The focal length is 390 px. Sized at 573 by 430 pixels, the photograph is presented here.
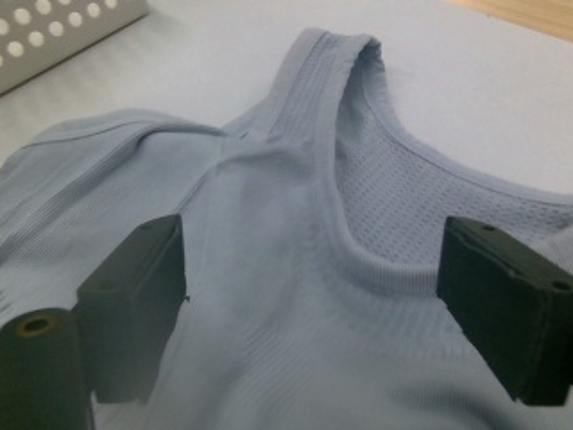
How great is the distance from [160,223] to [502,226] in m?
0.154

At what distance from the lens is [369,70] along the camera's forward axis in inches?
8.94

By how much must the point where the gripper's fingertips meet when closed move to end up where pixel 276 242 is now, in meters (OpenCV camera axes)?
(-0.010, 0.005, 0.050)

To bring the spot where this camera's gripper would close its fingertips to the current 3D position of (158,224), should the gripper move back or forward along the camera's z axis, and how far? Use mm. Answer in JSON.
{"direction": "back", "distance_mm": 20}

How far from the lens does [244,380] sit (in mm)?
137

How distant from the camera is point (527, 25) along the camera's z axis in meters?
0.285

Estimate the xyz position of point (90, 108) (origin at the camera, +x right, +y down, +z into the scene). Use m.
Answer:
(-0.127, -0.069, 0.247)

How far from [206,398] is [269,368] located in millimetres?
24

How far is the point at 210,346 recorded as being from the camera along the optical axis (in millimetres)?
139

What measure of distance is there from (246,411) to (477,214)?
0.132 metres

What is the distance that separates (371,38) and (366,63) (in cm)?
1.4

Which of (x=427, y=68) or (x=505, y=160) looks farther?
(x=427, y=68)

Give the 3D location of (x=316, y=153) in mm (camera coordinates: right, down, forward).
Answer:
(14, -29, 186)

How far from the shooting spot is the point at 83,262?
0.509 feet

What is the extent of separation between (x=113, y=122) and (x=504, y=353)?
16.1 cm

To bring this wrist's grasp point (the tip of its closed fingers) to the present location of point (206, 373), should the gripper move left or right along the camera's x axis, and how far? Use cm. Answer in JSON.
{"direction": "left", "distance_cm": 3.4}

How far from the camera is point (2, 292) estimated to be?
15.7 cm

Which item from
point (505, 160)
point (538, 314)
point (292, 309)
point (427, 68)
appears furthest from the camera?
point (427, 68)

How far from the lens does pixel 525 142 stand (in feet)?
0.663

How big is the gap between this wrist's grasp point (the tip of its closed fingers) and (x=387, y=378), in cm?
4.6

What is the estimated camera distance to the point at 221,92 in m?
0.245

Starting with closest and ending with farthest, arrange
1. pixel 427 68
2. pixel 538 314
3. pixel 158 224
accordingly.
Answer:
pixel 538 314, pixel 158 224, pixel 427 68

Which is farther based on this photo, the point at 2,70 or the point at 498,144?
the point at 2,70

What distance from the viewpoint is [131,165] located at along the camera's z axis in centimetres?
16.4

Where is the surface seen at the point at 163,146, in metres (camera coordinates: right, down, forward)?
(-0.053, -0.030, 0.166)

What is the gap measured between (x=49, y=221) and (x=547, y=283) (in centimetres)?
16.8
